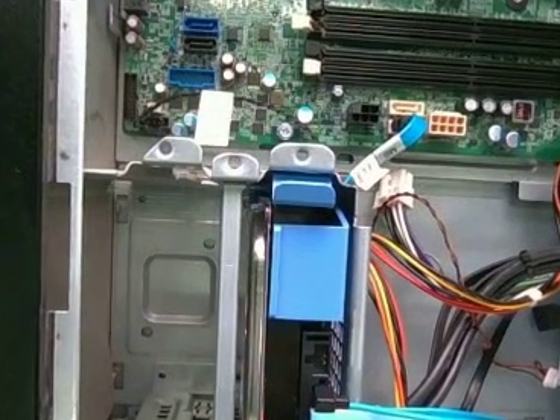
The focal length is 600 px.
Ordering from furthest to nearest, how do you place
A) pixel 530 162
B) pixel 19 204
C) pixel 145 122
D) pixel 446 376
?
pixel 530 162
pixel 145 122
pixel 446 376
pixel 19 204

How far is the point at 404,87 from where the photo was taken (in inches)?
11.84

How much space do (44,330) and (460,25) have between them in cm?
24.3

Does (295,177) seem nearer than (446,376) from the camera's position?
Yes

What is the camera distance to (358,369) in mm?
174

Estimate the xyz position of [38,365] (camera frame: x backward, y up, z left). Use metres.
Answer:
(-0.145, -0.038, 0.059)

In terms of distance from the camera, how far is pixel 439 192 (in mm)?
317

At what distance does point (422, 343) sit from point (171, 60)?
0.642ft

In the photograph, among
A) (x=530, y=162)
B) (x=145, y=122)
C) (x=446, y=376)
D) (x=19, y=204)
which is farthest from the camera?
(x=530, y=162)

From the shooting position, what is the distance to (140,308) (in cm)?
31.3

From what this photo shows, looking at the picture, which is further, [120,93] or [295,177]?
[120,93]

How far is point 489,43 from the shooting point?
301 mm

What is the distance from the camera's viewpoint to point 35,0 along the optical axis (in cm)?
14.2

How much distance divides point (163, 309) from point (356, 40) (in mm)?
168

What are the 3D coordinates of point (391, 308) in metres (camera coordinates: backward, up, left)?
(-0.266, -0.044, -0.050)

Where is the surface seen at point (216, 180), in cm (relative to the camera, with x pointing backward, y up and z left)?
(-16.4, 0.8, 1.7)

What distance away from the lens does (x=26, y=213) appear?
0.143 meters

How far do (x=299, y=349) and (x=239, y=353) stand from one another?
17 mm

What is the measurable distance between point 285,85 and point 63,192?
6.67 inches

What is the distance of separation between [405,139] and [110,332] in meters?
0.177

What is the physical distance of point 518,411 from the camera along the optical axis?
1.076 ft

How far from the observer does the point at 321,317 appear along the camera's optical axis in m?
0.164

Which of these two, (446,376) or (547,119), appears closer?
(446,376)
